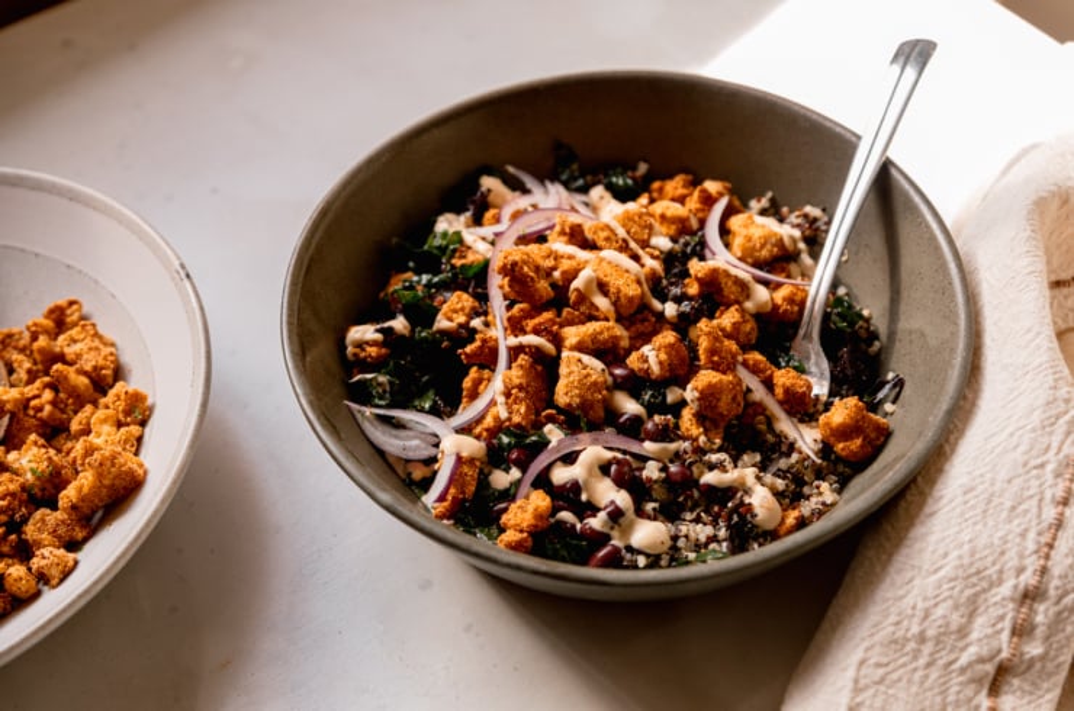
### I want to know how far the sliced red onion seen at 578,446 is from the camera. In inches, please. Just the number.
16.8

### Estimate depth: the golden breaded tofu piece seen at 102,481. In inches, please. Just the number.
17.1

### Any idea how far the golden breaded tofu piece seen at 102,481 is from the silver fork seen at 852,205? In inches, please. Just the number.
9.9

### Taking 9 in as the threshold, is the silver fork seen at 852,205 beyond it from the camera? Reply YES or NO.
YES

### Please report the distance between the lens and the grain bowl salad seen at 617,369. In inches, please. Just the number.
17.4

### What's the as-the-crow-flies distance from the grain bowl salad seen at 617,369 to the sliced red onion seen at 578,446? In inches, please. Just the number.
1.2

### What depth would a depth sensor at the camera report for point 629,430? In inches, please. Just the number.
17.0

